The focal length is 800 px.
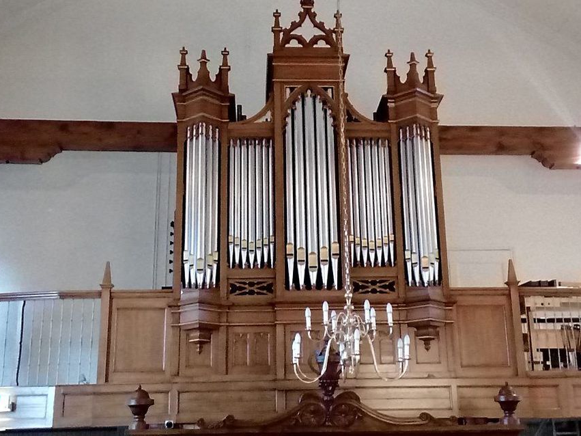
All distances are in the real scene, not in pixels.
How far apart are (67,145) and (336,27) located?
404 centimetres

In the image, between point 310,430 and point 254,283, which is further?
point 254,283

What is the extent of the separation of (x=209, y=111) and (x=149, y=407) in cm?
348

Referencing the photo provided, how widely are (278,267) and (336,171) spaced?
134cm

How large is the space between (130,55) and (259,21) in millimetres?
1968

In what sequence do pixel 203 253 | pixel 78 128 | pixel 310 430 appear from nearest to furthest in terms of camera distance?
pixel 310 430 < pixel 203 253 < pixel 78 128

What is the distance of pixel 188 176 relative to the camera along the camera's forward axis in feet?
30.3

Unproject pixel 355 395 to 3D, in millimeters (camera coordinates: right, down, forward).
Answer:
(591, 1613, 7234)

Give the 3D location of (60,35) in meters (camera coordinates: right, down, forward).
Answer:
(-3.36, -2.66, 11.72)

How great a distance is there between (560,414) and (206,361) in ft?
13.0

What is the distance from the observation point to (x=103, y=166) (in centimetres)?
1132

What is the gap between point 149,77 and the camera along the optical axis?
1162 centimetres

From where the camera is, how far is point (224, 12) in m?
11.8

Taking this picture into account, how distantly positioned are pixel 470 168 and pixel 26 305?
6484 millimetres

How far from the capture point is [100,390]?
857cm

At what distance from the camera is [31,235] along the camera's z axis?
36.0ft

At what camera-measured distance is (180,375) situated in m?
8.65

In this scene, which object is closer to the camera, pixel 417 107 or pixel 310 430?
pixel 310 430

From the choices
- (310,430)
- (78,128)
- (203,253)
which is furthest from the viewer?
(78,128)

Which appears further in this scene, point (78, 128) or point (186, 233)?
point (78, 128)

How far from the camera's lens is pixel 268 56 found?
9806 millimetres

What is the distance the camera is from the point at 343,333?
615 cm

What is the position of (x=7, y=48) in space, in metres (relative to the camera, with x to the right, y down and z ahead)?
(-4.10, -2.45, 11.65)
